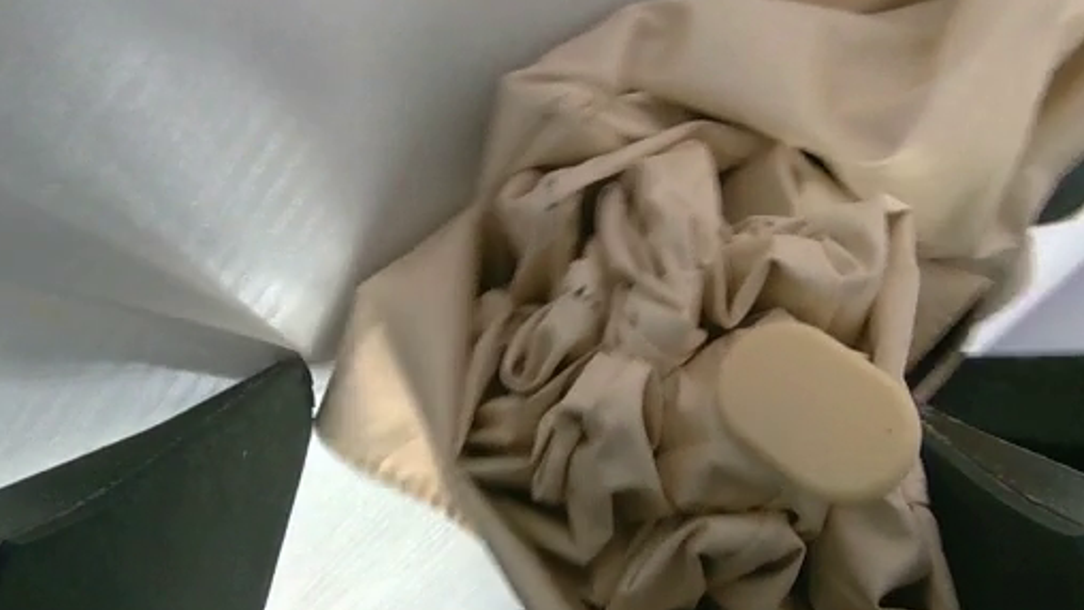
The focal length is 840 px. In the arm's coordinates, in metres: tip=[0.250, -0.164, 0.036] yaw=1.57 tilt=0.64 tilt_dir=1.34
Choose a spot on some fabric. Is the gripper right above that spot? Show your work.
Fabric: pixel (826, 139)
Where the gripper would land: (471, 269)
Gap right in the picture ≈ 0.042 m
Gap up in the picture ≈ 0.044 m
Picture right, in the arm's axes = (cos(yaw), sin(yaw)) = (cos(1.57), sin(1.57)) = (0.001, 1.000)
Picture up, in the arm's axes = (-sin(yaw), cos(yaw)) = (-1.000, 0.001)
Move = gap right * picture right + gap up * picture up = 0.042 * (0.001, 1.000) + 0.044 * (-1.000, 0.001) = (-0.044, 0.042) m
New position = tip + move = (0.250, -0.164) + (-0.044, 0.042) = (0.206, -0.122) m
Length of the move = sqrt((-0.044)^2 + 0.042^2) = 0.061 m
Lined up (within 0.02 m)? 0.061 >= 0.02, so no
